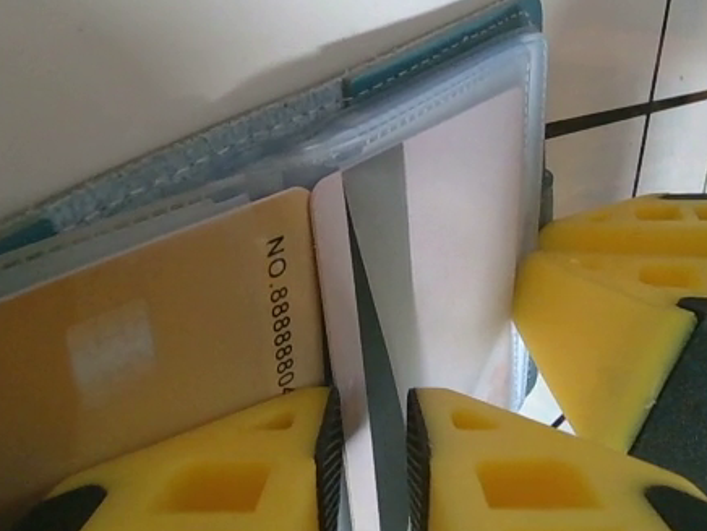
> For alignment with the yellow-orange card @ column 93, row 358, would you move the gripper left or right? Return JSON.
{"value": "left"}
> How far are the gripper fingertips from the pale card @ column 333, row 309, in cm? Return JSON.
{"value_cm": 2.0}
